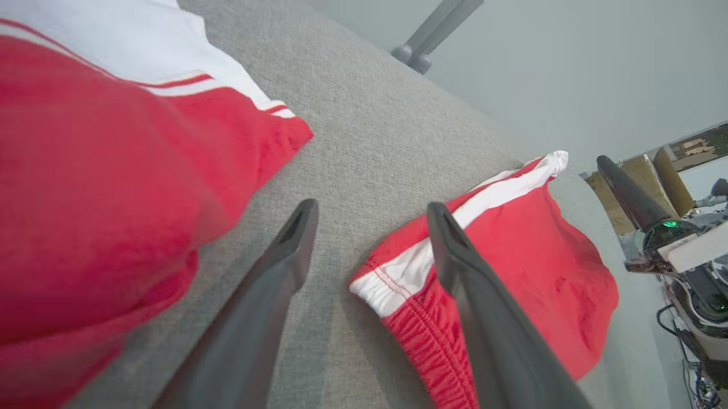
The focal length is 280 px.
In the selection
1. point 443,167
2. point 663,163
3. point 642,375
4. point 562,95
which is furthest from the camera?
point 663,163

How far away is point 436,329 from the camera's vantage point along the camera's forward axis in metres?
0.124

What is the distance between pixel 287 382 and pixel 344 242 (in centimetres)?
6.5

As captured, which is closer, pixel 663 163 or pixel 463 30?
pixel 463 30

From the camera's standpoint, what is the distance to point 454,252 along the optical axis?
8.4 cm

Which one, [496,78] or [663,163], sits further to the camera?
[663,163]

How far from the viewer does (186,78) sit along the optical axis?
0.382 feet

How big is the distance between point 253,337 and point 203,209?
3.1cm

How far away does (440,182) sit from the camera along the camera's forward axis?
211 millimetres

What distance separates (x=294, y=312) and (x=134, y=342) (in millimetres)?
56

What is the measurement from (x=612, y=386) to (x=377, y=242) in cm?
34.3

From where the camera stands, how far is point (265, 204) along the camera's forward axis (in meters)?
0.127

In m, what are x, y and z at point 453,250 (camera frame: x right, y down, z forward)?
(0.028, 0.017, 0.085)

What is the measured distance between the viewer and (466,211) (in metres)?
0.201

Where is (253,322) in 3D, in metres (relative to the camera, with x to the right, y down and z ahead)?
(-0.025, 0.029, 0.064)

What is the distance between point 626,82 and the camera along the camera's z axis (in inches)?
25.55

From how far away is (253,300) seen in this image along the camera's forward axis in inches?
2.65

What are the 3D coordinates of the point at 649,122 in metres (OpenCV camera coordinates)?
(0.851, -0.218, 0.781)

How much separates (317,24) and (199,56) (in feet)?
0.349

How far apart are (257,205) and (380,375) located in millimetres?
99

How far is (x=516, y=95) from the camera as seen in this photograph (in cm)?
69.7

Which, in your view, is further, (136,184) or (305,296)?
(305,296)

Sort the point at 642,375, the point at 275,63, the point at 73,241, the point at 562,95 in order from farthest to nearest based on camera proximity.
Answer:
the point at 562,95, the point at 642,375, the point at 275,63, the point at 73,241
